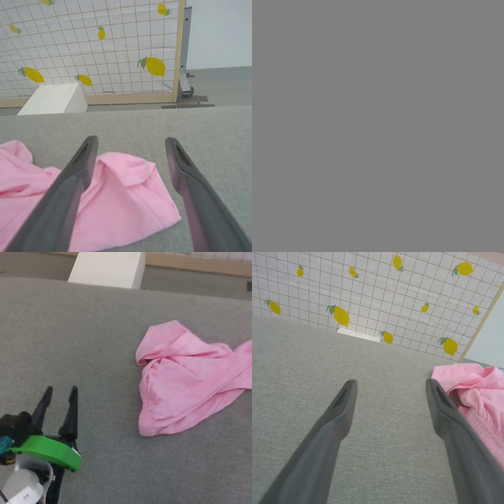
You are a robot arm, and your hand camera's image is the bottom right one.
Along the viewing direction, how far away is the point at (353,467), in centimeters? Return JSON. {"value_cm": 18.3}
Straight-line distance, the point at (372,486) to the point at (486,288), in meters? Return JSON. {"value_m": 0.898}
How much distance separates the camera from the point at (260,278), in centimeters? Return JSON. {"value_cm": 81.1}
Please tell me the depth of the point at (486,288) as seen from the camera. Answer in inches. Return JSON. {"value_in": 29.1}
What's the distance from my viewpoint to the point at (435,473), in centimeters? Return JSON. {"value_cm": 19.4}
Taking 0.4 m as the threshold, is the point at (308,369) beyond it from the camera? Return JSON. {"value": false}
